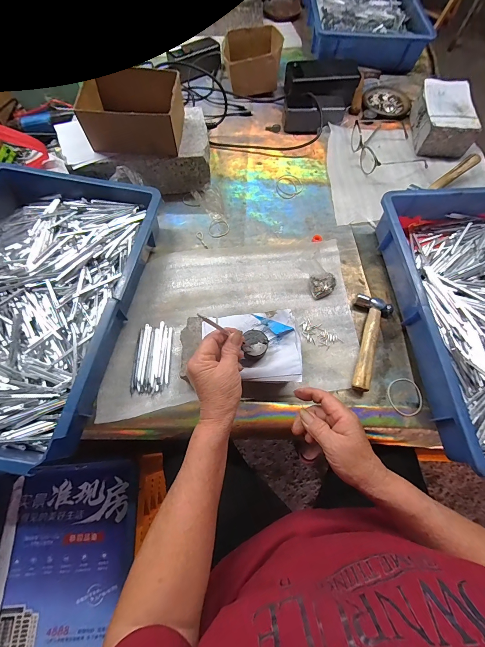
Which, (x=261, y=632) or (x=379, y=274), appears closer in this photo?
(x=261, y=632)

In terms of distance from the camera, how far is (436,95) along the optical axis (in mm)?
587

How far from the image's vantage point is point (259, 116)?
2.132 feet

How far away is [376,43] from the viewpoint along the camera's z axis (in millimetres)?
664

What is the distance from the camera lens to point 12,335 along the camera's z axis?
0.411 meters

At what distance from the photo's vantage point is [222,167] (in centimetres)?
59.5

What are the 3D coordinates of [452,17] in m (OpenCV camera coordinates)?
(1.135, -1.651, 1.542)

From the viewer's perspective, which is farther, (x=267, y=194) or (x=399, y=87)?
(x=399, y=87)

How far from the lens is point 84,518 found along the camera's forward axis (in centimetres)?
56.5

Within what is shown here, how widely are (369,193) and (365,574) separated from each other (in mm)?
592

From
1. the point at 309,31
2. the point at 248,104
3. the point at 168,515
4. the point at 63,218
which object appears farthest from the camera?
the point at 309,31

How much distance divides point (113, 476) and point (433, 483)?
86.9 cm

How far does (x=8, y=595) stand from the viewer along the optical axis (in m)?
0.510

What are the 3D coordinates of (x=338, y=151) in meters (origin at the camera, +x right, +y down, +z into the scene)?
(0.203, -0.364, 0.604)

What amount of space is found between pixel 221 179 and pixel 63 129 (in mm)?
278

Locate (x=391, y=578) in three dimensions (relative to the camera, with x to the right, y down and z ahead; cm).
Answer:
(11.6, 19.8, 22.2)

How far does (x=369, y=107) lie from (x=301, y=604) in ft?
2.815

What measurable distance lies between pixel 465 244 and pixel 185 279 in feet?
1.621

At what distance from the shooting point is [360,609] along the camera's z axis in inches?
7.77

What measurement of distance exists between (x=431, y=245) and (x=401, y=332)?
0.591 ft

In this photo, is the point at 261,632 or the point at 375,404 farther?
the point at 375,404

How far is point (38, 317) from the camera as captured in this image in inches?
16.38

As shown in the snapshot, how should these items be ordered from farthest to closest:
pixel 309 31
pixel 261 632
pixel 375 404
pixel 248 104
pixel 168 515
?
pixel 309 31 → pixel 248 104 → pixel 375 404 → pixel 168 515 → pixel 261 632
